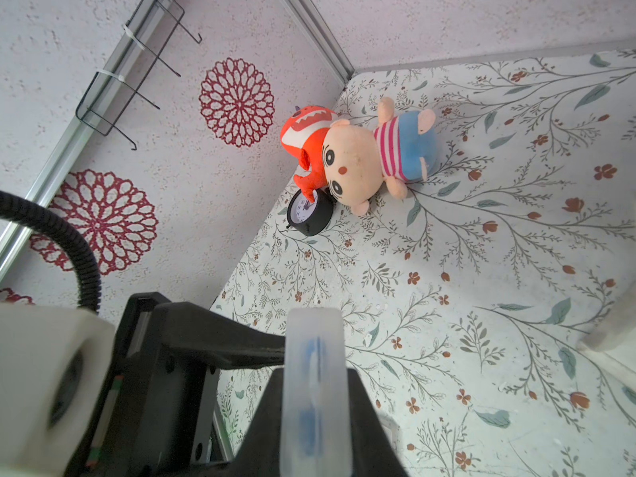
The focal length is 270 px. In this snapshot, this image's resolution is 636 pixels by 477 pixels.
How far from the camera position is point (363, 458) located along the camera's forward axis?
6.4cm

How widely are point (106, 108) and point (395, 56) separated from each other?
56.3 centimetres

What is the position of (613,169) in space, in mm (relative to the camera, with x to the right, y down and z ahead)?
(292, -64, 265)

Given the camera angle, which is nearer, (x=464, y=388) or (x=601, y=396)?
(x=601, y=396)

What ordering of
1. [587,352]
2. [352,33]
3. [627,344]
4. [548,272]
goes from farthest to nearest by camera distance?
[352,33]
[548,272]
[587,352]
[627,344]

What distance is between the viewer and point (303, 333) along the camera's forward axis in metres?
0.084

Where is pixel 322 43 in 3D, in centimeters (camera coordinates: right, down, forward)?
(1.1, -44.1, 63.7)

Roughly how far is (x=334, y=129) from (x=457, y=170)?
0.617ft

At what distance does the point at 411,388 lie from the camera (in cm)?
30.9

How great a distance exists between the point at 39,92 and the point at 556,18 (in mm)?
768

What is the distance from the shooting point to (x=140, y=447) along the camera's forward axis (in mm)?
112

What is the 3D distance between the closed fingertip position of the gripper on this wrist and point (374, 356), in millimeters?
281

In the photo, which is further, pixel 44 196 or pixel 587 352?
pixel 44 196

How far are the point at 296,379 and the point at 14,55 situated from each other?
0.633 metres

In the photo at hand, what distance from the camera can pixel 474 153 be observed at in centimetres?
36.6

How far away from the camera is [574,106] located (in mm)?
308

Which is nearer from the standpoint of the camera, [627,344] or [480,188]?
[627,344]

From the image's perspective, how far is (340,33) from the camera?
0.604 metres

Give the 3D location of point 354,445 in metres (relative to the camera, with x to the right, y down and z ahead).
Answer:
(0.009, 0.047, 0.067)

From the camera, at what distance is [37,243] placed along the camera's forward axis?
493 millimetres

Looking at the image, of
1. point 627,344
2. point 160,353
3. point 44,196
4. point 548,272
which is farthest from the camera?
point 44,196

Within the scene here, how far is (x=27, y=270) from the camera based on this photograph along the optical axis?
1.642 feet

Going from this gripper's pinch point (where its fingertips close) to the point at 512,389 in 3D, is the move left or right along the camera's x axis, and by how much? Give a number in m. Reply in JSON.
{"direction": "right", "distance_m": 0.183}

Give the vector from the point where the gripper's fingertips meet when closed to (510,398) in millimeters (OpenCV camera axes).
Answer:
(180, 90, 156)

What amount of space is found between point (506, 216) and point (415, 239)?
10.7 cm

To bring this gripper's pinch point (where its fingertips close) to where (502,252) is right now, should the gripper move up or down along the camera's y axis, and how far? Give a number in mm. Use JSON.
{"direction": "up", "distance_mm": 35}

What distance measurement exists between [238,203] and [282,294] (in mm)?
284
